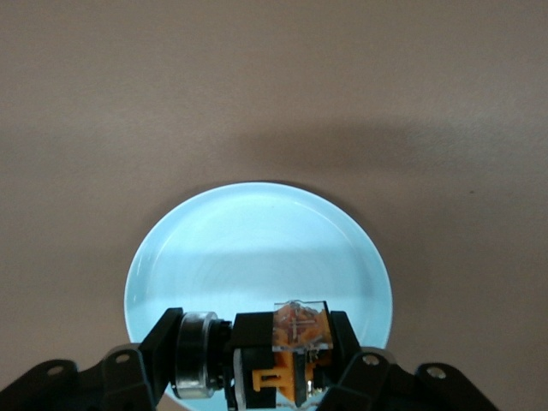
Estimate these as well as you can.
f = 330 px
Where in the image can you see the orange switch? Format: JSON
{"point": [291, 356]}
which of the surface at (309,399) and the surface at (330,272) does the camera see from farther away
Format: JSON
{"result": "surface at (330,272)"}
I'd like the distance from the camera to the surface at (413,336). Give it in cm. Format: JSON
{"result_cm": 25}
